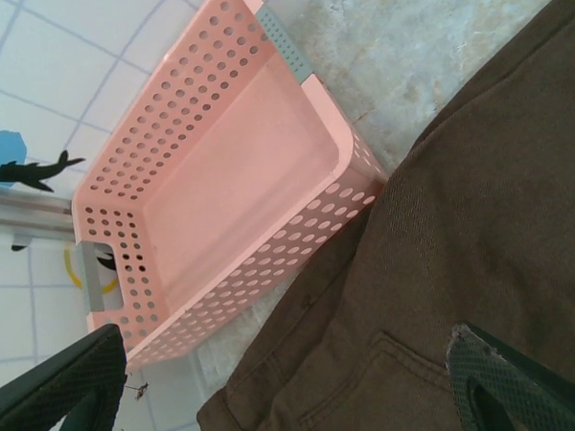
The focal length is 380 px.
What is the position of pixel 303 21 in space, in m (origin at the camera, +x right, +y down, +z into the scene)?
(0.015, -0.180, 0.347)

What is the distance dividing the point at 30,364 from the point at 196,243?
0.581ft

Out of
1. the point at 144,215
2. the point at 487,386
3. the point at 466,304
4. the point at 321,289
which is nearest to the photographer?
the point at 487,386

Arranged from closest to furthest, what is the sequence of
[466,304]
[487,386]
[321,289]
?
[487,386]
[466,304]
[321,289]

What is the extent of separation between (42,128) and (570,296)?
1.365ft

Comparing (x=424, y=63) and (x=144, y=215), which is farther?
(x=144, y=215)

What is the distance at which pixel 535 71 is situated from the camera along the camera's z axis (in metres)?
0.220

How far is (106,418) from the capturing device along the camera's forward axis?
0.279ft

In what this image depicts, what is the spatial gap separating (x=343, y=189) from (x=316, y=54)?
6.62 inches

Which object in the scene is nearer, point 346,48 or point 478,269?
point 478,269

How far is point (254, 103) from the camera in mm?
366

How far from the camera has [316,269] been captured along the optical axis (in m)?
0.278

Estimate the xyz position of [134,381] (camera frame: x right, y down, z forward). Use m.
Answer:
(-0.152, 0.165, 0.367)

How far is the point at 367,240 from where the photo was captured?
0.221 meters

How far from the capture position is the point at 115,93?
343 millimetres

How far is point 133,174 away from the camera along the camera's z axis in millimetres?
418

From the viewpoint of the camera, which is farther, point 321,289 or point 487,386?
point 321,289

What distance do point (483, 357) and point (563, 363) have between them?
0.146 metres

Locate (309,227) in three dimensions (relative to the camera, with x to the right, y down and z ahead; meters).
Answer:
(0.014, 0.008, 0.242)

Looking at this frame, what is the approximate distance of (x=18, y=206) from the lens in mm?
371

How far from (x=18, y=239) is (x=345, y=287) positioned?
0.343 metres

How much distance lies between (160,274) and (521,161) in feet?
1.170

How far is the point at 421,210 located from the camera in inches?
8.49
